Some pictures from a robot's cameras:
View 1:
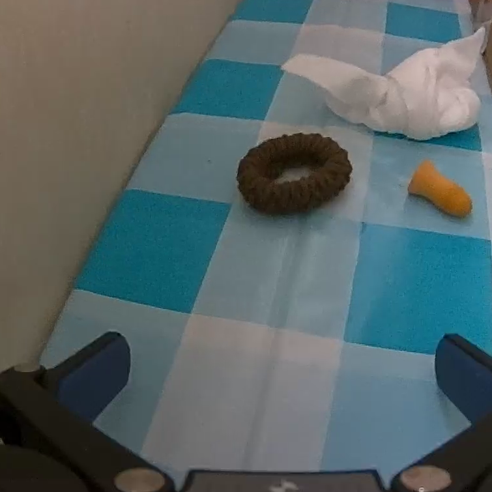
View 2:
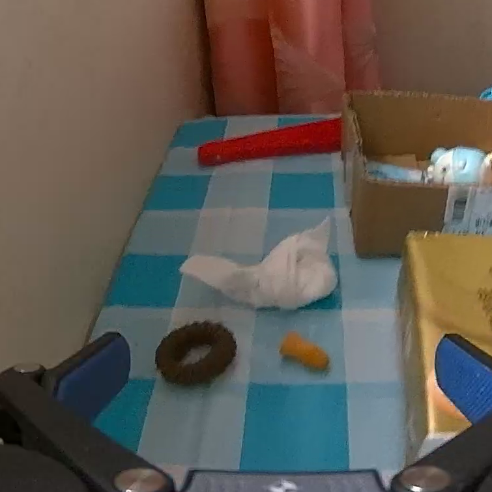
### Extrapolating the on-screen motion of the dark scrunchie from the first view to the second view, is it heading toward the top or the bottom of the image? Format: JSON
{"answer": "the bottom"}

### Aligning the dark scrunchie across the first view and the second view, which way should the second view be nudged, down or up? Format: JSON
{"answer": "up"}

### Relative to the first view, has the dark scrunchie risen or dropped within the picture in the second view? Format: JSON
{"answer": "dropped"}

